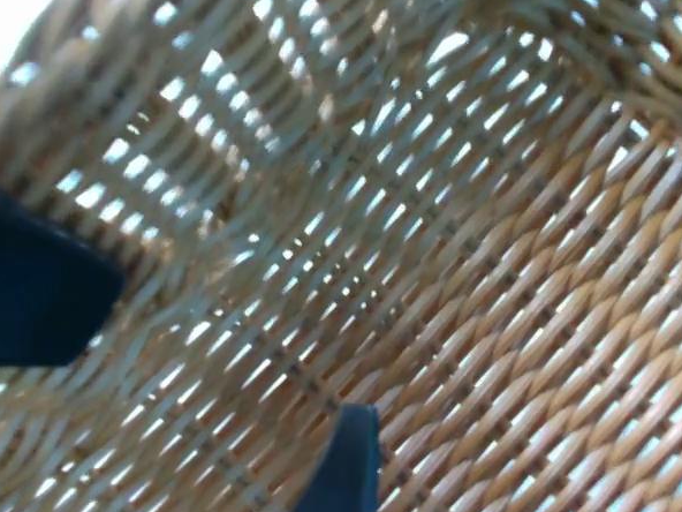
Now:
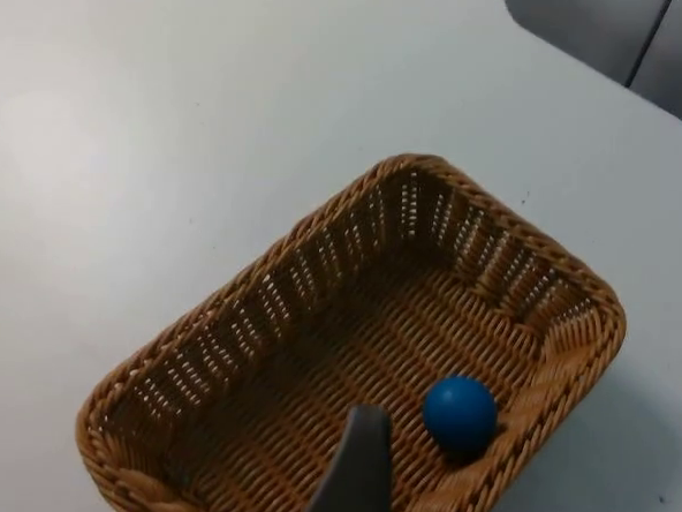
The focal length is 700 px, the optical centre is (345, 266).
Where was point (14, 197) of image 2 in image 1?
out of view
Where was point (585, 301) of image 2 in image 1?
out of view
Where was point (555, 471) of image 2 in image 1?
out of view
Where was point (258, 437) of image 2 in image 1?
out of view
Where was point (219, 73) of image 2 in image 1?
out of view
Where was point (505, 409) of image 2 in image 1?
out of view
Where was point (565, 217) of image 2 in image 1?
out of view
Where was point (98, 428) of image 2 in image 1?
out of view
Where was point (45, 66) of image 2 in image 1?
out of view
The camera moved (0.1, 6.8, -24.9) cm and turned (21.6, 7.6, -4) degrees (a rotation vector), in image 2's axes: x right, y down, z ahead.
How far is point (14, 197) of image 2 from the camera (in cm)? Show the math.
In image 1: out of view, so can't triangulate
Estimated depth ≈ 54.4 cm
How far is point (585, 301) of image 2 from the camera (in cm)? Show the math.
In image 1: out of view, so can't triangulate
Estimated depth ≈ 45.3 cm
